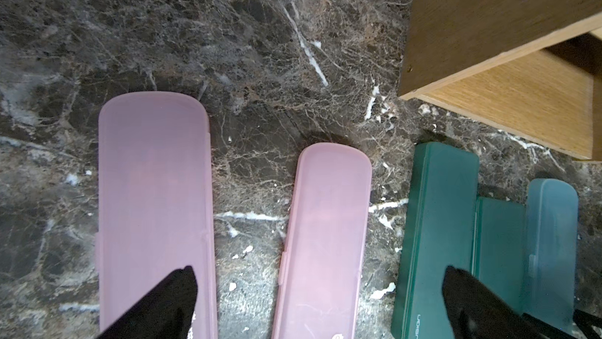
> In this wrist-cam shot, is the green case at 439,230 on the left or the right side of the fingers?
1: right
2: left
1
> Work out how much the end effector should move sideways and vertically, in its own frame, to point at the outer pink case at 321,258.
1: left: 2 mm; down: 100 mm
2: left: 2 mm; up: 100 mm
1
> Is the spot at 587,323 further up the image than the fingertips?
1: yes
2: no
2
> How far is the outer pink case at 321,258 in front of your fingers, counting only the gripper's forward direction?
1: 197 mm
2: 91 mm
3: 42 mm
2
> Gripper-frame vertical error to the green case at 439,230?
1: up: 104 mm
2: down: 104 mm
2
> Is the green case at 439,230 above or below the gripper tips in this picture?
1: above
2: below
1
